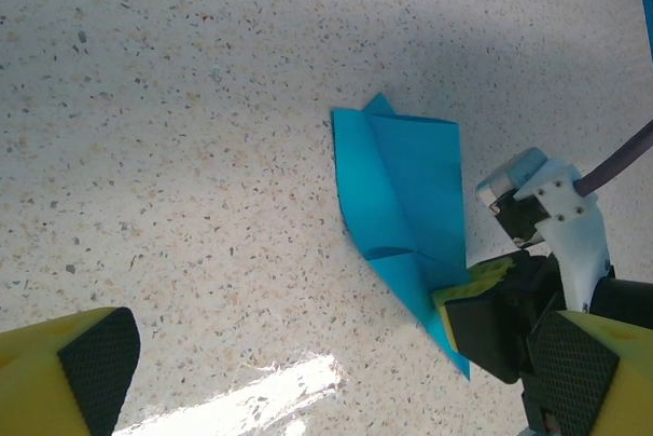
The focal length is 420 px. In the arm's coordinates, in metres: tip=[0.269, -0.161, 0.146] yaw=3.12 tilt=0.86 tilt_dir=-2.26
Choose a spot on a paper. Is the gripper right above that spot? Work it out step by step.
Paper: pixel (406, 188)
Spot straight below the gripper: (174, 283)
Gap right in the image: about 0.152 m
Gap up in the image: about 0.058 m
Image right, in the arm's axes = (cos(yaw), sin(yaw)) = (cos(3.12), sin(3.12)) = (-1.000, 0.022)
Image up, in the arm's axes = (-sin(yaw), cos(yaw)) = (-0.022, -1.000)
Move = gap right * image right + gap up * image up = 0.152 * (-1.000, 0.022) + 0.058 * (-0.022, -1.000) = (-0.153, -0.055) m
New position = tip + move = (0.269, -0.161) + (-0.153, -0.055) = (0.116, -0.216) m
Distance to move = sqrt((-0.153)^2 + (-0.055)^2) = 0.163 m
Lined up (within 0.02 m)? 0.163 >= 0.02, so no
